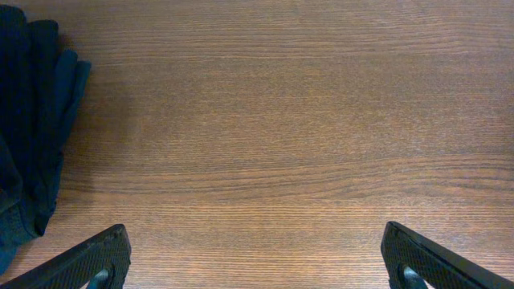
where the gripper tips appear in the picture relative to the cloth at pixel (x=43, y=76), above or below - below
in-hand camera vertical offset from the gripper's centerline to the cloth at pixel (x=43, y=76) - up by 16 mm
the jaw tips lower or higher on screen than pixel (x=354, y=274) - higher
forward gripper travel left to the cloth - 212 mm
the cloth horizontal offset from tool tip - left by 232 mm
